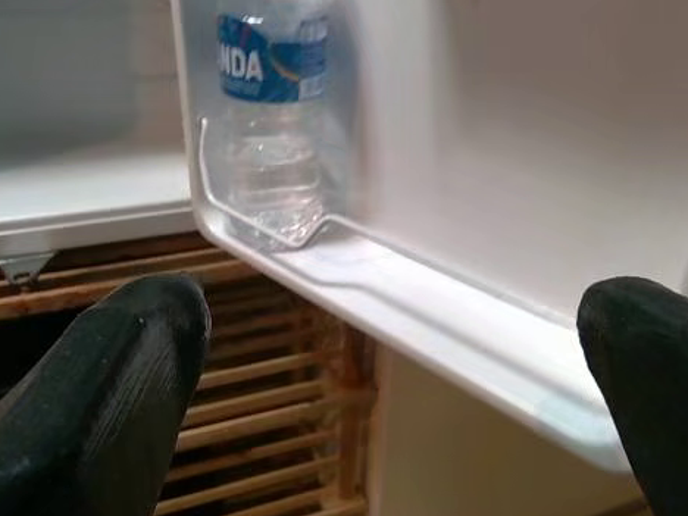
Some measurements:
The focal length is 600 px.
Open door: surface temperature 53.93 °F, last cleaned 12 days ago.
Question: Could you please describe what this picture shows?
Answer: A clear plastic bottle with a blue label stands on the shelf of an open white door, with a slatted wooden stand below and two dark gripper fingers in the foreground.

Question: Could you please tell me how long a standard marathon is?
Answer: About 42.2 kilometres

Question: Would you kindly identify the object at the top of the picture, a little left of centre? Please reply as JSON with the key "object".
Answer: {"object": "bottle"}

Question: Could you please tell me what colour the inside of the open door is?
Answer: White

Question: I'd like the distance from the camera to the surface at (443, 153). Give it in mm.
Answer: 344mm

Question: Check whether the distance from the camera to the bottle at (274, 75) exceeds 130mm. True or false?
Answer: true

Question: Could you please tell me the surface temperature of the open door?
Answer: The surface temperature of the open door is 53.93 °F.

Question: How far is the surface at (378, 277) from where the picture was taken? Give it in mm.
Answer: 354mm

